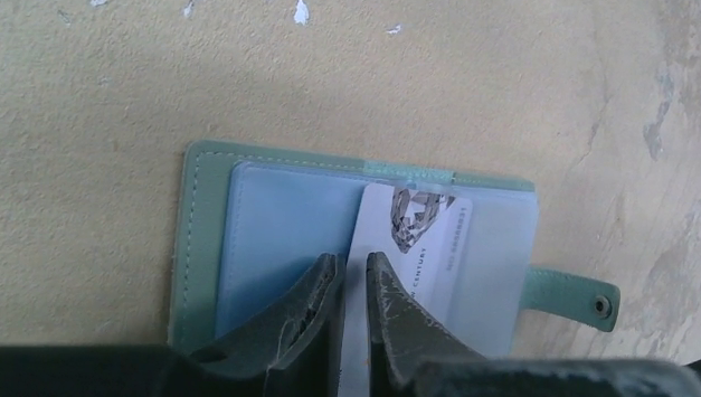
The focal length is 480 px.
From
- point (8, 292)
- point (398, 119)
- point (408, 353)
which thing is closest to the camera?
point (408, 353)

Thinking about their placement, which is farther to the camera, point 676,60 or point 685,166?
point 685,166

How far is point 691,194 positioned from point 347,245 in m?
0.338

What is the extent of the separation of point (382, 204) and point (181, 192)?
0.066 meters

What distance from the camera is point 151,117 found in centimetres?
12.0

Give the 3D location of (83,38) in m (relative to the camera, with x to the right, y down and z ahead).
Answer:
(-0.060, -0.036, 0.109)

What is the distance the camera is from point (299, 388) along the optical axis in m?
0.071

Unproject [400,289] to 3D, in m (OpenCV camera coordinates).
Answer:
(0.011, 0.020, 0.107)

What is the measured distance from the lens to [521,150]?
21.5cm

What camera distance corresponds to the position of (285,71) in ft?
0.459

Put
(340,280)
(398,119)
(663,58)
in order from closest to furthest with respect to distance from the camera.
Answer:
(340,280) < (398,119) < (663,58)

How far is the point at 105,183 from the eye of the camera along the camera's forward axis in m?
0.117

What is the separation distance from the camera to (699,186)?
14.52 inches

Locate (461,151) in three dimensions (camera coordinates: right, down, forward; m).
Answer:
(0.045, -0.019, 0.191)

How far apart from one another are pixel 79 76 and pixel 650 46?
305mm

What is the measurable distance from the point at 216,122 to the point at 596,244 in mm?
236

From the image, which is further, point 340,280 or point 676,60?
point 676,60

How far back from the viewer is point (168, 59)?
12.1cm

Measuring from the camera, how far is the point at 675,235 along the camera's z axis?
13.84 inches

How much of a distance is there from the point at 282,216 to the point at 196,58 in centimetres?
5.0

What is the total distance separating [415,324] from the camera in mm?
86

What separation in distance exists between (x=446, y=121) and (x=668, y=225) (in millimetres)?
257

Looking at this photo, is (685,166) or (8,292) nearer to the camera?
(8,292)
